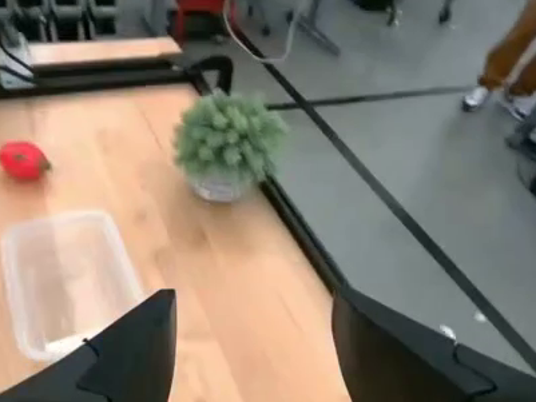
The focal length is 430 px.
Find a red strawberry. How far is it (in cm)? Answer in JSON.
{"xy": [24, 162], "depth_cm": 57.0}
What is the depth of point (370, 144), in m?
2.277
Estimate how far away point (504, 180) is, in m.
2.222
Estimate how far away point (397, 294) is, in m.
1.623
